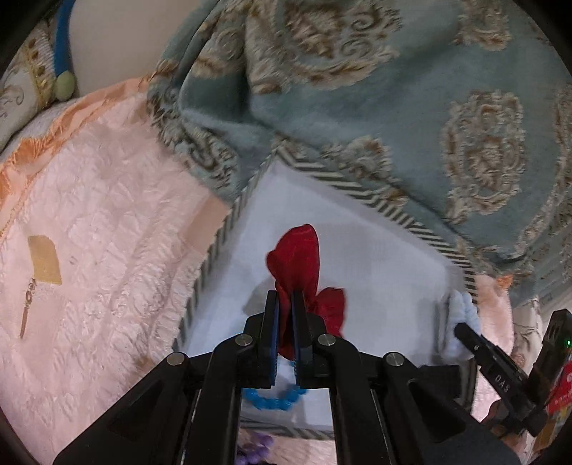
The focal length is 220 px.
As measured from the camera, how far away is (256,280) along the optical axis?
0.550ft

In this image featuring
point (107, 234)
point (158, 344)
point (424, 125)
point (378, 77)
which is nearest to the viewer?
point (158, 344)

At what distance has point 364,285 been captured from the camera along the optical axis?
20.0cm

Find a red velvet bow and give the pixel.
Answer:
(299, 260)

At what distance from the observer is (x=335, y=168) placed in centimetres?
23.8

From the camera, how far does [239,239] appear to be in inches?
6.97

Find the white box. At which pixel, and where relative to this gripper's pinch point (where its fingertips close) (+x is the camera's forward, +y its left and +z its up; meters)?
(375,250), offset (0.095, -0.098, 0.024)

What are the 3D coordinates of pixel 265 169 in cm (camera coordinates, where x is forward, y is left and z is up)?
(20.2, 2.0, 6.7)

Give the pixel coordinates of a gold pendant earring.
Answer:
[27,311]

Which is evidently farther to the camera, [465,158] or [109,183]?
[465,158]

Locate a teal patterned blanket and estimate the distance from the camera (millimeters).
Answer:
[393, 89], 185 millimeters

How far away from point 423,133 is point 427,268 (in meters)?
0.175

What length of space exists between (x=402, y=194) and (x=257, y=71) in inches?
8.99

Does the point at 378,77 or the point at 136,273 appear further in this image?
the point at 378,77

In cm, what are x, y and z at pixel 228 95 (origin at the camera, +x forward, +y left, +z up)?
(20.7, 6.6, 16.6)

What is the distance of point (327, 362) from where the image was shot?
73 mm

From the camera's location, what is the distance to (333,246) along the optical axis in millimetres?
207

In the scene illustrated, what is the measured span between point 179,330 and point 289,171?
177mm

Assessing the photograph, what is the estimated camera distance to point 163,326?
0.417 feet

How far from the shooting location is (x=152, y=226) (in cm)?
16.2

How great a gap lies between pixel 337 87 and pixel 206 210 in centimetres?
19.1
